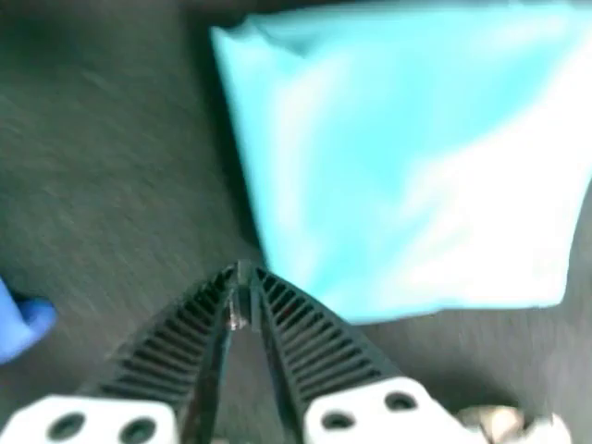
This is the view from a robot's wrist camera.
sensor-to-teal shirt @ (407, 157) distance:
19.8 cm
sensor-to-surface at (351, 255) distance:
21.2 cm
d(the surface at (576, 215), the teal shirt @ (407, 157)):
9.1 cm
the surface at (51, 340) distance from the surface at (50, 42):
16.2 cm
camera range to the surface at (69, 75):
19.7 cm
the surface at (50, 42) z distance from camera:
19.2 cm
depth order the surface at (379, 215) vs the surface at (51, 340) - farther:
the surface at (51, 340)
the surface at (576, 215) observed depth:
20.8 cm
